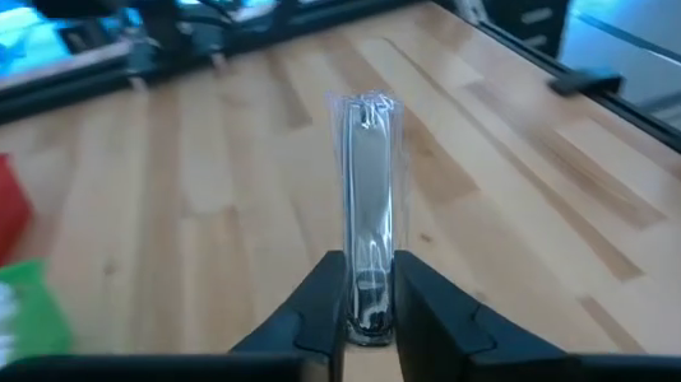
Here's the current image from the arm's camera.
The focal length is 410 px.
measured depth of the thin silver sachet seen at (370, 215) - 10.5cm
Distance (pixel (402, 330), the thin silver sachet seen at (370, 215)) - 3.0cm
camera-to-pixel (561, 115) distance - 35.2cm
